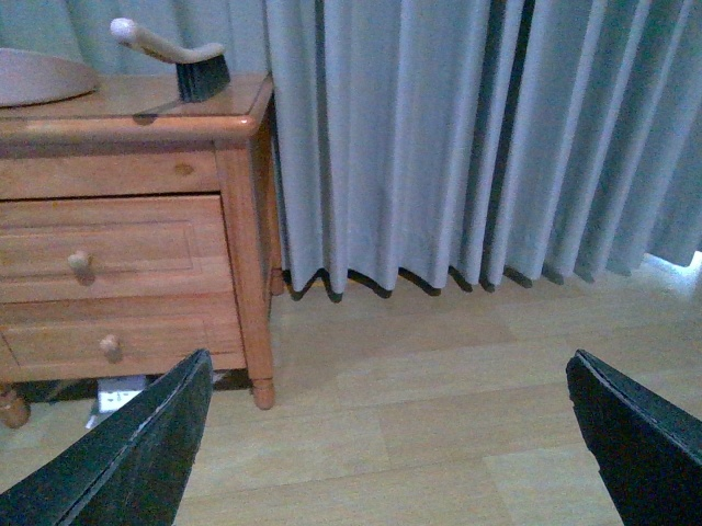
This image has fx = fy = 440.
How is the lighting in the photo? Soft and fairly dim, but clear enough to see
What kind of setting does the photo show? It shows an indoor room with a pale wood-look floor, a wooden cabinet and long curtains.
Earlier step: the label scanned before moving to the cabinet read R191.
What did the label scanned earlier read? R191
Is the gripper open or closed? The gripper is open, with its two dark fingers spread wide apart.
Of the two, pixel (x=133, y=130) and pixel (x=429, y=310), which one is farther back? pixel (x=429, y=310)
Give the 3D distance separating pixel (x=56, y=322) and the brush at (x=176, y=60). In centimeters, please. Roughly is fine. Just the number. 40
